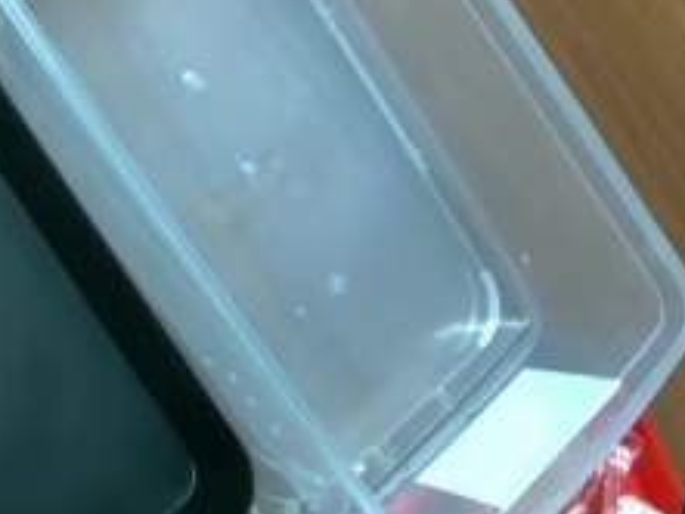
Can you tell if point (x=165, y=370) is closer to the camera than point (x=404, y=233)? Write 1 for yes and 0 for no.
1

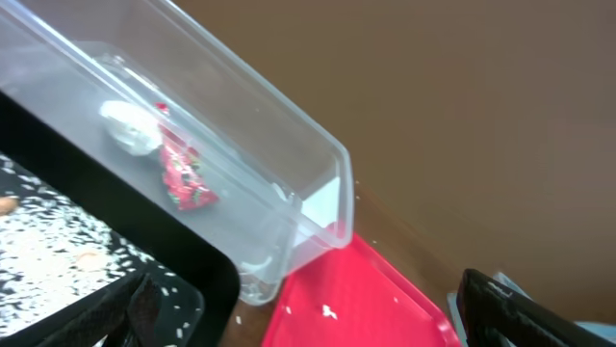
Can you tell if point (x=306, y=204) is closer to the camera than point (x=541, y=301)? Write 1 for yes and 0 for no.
1

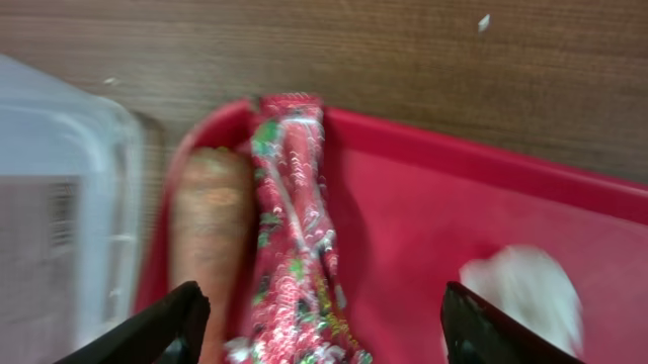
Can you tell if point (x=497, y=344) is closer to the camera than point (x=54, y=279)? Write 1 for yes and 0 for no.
1

